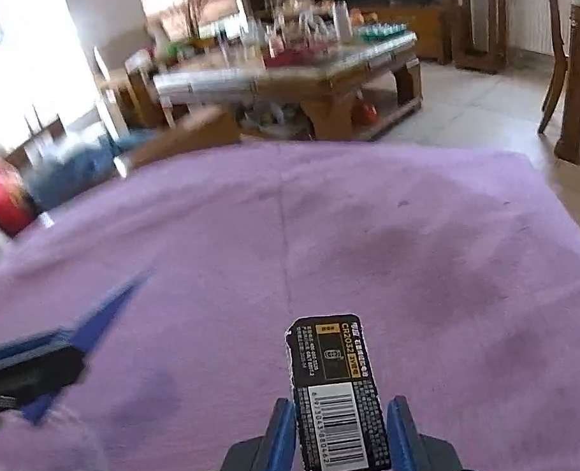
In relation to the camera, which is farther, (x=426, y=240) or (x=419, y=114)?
(x=419, y=114)

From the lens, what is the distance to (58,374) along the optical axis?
12.9cm

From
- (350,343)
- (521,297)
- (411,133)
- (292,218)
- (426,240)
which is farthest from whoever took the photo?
(411,133)

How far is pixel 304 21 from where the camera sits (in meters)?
2.03

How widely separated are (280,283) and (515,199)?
0.491 ft

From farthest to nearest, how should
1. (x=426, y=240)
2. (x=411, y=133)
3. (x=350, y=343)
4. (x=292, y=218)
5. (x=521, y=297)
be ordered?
(x=411, y=133) > (x=292, y=218) > (x=426, y=240) > (x=521, y=297) > (x=350, y=343)

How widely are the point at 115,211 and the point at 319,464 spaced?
0.27 meters

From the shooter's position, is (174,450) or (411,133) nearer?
(174,450)

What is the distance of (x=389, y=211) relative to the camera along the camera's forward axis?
8.53 inches

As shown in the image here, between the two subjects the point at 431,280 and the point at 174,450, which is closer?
the point at 174,450

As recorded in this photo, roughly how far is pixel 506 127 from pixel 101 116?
113.78 inches

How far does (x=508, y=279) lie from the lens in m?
0.16

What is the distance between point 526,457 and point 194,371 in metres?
0.14

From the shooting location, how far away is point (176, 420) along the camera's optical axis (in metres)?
0.15

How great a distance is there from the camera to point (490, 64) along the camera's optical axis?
250.9 cm

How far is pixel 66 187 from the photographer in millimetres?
837

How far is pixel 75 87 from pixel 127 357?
3.59 m

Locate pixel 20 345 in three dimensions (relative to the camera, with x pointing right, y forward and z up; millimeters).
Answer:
(-108, 124, -36)

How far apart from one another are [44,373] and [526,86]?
2.96m

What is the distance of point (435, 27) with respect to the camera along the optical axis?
2638 millimetres

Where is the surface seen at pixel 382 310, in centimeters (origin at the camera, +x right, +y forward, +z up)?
(4.1, 16.8, -3.3)

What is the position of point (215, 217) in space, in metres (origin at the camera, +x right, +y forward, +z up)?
(-0.049, 0.254, 0.013)

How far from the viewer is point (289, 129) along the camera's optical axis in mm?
1983
